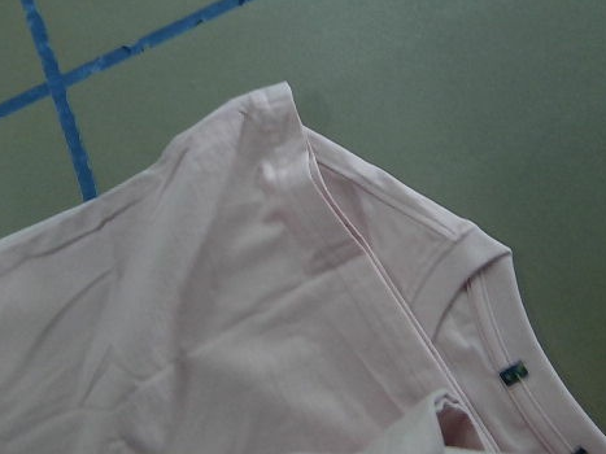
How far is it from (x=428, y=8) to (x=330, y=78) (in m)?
0.07

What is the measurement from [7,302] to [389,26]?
268mm

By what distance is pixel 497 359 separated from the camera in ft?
0.95

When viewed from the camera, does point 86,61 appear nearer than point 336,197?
No

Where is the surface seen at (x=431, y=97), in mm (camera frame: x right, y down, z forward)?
(72, -72, 330)

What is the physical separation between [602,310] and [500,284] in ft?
0.16

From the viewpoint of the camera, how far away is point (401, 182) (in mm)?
320

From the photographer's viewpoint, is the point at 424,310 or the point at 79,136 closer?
the point at 424,310

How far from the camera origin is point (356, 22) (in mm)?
349

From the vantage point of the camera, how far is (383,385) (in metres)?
0.30

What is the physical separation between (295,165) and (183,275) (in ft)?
0.28

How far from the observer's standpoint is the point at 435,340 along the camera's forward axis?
0.972 feet

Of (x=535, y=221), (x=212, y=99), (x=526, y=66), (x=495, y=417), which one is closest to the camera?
(x=495, y=417)

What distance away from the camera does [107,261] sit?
0.34 meters

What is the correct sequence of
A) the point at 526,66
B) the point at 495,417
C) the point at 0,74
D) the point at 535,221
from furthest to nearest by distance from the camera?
the point at 0,74 > the point at 526,66 > the point at 535,221 > the point at 495,417

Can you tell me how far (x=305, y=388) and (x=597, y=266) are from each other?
0.16 metres

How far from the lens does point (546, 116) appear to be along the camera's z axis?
31.6 centimetres

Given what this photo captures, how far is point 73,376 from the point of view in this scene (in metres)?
0.32

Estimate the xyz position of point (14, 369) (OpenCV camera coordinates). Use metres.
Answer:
(-0.155, 0.076, 0.331)

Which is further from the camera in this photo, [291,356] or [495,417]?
[291,356]

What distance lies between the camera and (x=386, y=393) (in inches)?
11.60

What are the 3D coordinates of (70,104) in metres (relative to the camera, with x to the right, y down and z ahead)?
(-0.141, -0.075, 0.367)

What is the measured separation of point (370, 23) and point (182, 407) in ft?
0.78
